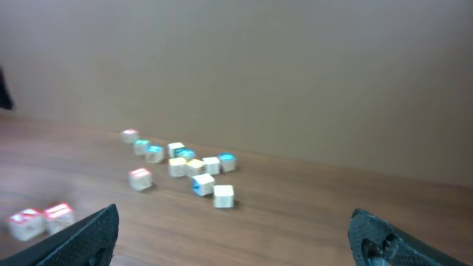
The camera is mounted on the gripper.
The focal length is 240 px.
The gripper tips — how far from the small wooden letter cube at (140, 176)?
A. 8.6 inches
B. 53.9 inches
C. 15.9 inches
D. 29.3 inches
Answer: C
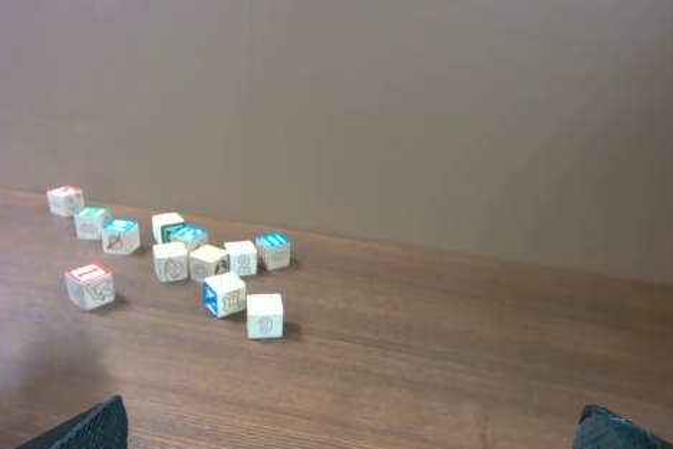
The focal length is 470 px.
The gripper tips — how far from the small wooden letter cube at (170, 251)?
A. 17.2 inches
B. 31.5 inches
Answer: A
